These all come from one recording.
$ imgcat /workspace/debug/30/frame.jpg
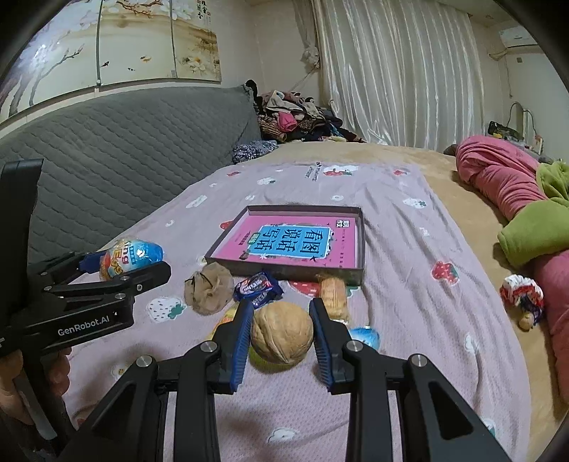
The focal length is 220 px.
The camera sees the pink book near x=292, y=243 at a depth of 46.8 cm.
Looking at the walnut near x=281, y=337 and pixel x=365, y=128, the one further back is pixel x=365, y=128.
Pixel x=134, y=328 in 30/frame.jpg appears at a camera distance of 30.2 cm.
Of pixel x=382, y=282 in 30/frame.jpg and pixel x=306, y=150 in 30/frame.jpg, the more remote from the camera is pixel x=306, y=150 in 30/frame.jpg.
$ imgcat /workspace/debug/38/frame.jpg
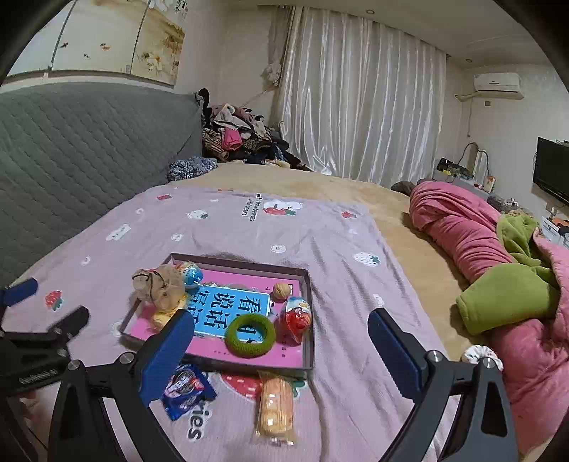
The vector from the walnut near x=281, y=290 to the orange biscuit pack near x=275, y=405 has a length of 21.6 cm.
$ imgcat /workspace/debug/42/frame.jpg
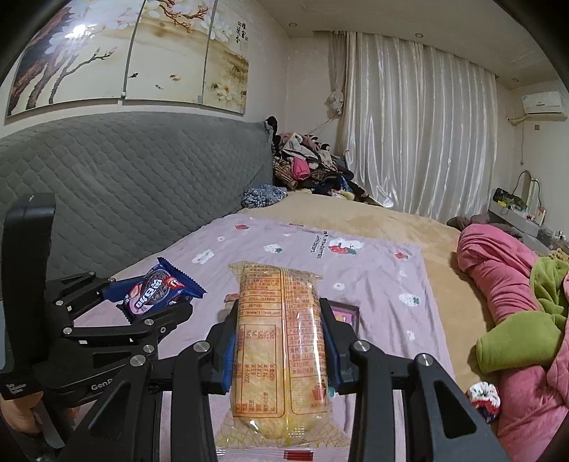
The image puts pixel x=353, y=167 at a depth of 237.5 cm.
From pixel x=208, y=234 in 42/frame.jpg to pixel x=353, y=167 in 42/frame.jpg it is 206.5 cm.
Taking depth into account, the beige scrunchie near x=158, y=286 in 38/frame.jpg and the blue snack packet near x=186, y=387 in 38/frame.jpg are 16.8 cm apart.
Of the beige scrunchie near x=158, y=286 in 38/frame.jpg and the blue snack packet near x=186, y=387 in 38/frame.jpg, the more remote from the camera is the beige scrunchie.
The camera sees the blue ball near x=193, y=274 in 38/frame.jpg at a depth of 38.2 cm.
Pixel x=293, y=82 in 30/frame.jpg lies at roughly 215.3 cm from the camera.
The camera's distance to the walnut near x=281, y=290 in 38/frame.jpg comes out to 39.7 cm.
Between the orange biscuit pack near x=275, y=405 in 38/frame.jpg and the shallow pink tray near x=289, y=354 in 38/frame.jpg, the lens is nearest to the orange biscuit pack.
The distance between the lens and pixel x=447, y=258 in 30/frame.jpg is 34.7 cm.
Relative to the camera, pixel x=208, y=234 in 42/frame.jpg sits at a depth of 92.7 cm.
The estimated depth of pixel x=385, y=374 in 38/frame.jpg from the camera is 26.9 cm.
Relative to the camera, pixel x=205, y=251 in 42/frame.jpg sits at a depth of 80.2 cm.
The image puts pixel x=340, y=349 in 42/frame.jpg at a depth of 7.8 cm.
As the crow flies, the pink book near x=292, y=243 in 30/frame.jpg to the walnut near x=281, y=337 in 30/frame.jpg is 37.8 cm.
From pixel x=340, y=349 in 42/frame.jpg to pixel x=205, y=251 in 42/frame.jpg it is 79.1 cm.
